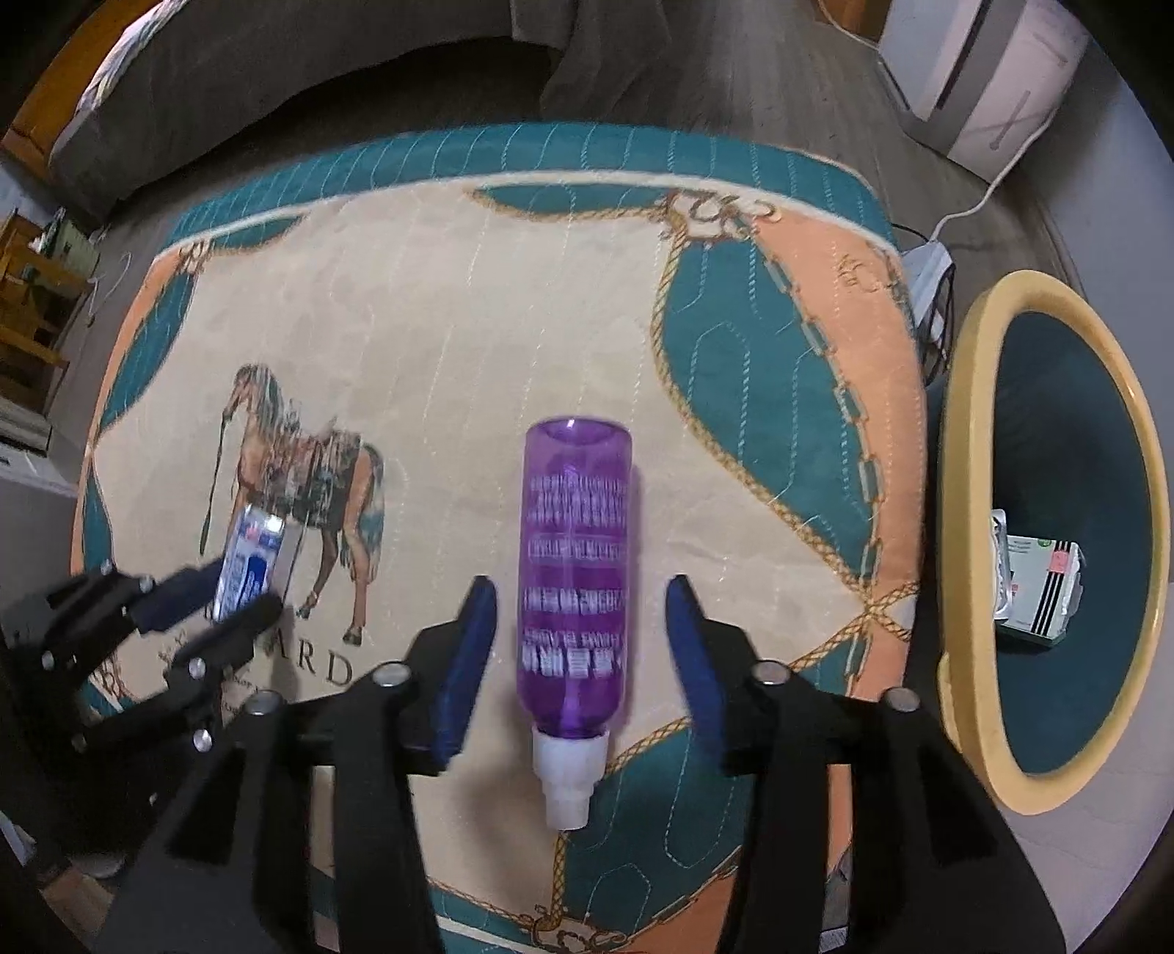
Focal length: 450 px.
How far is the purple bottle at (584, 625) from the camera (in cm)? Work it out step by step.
Actual span ≈ 3.1 cm
Endpoints: (516, 623), (628, 627)
Span in pixels = √((628 - 516)² + (627 - 623)²) = 112 px
Distance from the camera = focal length × actual span / span in pixels = 450 × 3.1 / 112 = 12.5 cm
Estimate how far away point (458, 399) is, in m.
0.161
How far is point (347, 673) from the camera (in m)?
0.145
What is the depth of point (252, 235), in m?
0.191
